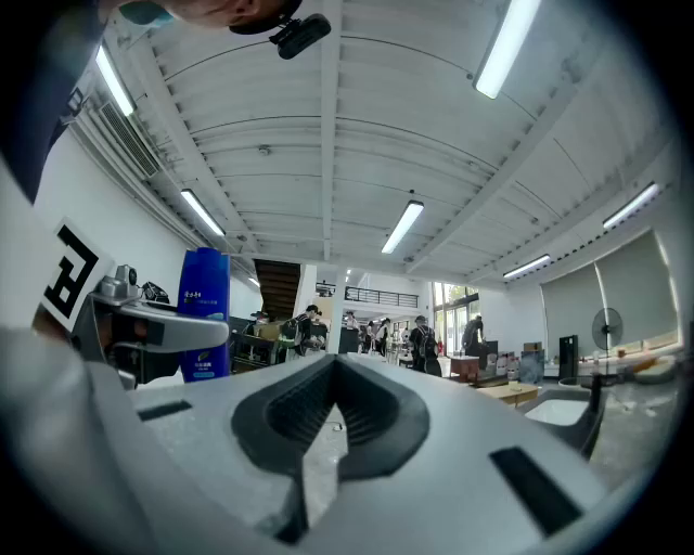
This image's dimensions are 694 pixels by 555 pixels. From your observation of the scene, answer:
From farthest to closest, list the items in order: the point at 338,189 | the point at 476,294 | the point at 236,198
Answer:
1. the point at 476,294
2. the point at 236,198
3. the point at 338,189

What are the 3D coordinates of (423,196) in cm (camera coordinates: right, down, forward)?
(102.6, -100.3, 177.6)

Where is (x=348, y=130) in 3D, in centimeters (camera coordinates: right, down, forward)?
(7.8, -133.1, 118.8)

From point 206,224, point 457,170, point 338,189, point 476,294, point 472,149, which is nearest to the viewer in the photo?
point 472,149

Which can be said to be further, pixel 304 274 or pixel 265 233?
pixel 304 274

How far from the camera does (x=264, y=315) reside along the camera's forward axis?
391.2 centimetres

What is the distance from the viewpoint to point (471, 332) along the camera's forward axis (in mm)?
3907

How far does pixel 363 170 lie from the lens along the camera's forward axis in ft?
5.208

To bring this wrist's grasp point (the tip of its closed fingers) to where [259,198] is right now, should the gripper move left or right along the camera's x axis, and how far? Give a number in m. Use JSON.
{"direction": "left", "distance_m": 1.161}

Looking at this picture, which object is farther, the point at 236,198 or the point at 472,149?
the point at 236,198

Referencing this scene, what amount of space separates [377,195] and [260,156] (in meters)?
1.448

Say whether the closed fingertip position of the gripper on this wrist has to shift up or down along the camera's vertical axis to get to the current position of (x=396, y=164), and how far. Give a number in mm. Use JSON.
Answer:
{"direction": "up", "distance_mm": 1227}

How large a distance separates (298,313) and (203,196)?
9.254 feet

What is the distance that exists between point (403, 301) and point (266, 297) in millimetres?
4761

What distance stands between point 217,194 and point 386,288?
18.343ft

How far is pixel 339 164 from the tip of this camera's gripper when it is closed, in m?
1.917

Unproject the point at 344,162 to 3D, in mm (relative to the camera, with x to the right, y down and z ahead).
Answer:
(46, -1221, 1517)

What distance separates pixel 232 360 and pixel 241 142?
337.2 centimetres

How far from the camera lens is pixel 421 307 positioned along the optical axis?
19.314 feet

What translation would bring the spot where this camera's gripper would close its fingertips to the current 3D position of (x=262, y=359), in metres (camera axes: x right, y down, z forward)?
(-1.504, 1.544, 2.768)

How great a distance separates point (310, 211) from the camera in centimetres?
233.4

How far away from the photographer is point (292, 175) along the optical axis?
1.724m

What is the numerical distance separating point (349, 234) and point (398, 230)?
99.0 cm

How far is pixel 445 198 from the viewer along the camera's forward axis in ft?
5.650

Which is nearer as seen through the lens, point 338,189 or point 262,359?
point 338,189

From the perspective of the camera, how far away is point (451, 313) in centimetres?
591.2

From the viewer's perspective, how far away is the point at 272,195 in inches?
80.89
